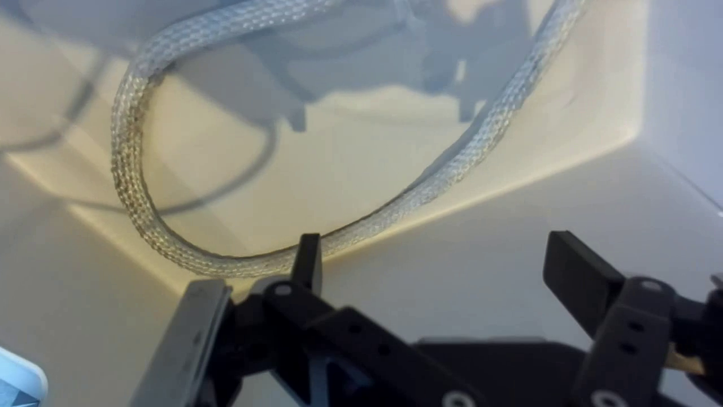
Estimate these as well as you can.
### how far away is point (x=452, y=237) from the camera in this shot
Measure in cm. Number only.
30.0

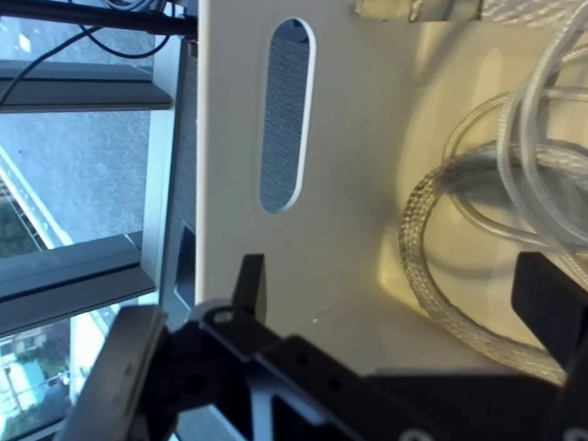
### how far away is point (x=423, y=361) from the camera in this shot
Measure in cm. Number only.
29.9

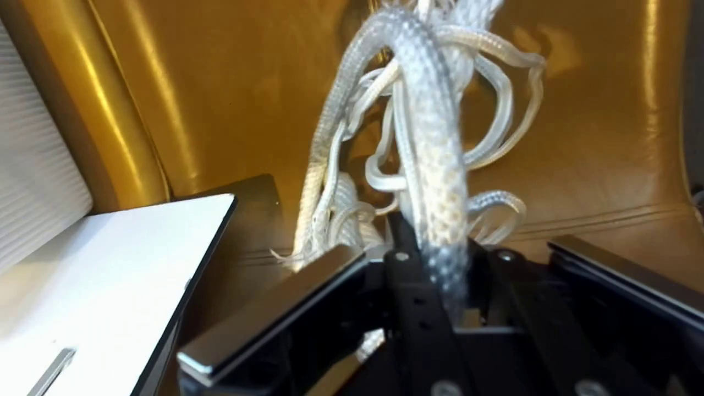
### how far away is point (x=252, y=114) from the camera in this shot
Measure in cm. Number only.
33.8

